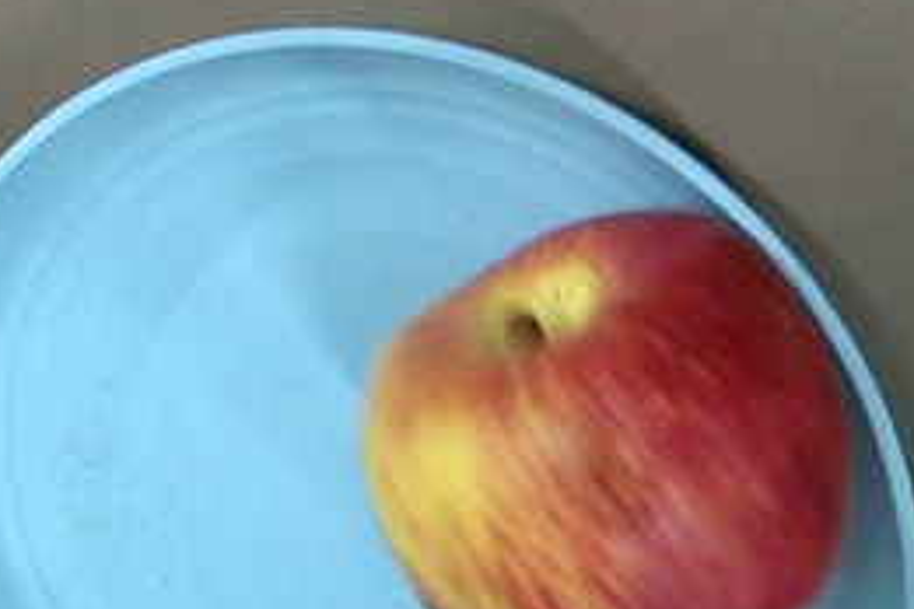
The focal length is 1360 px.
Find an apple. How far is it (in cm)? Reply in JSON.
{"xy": [604, 446], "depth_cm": 17.9}
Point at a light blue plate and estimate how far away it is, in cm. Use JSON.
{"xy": [148, 491], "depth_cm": 28.6}
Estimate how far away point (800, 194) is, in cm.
23.6
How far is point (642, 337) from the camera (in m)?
0.186
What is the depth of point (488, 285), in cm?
20.6
